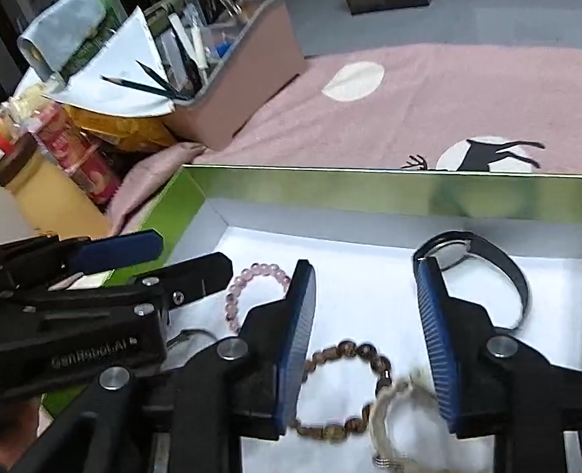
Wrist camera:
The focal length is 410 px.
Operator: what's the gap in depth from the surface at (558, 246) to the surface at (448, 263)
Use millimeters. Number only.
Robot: 38
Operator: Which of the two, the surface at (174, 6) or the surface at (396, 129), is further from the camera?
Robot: surface at (174, 6)
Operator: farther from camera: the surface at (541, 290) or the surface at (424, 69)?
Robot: surface at (424, 69)
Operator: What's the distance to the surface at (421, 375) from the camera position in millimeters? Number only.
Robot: 176
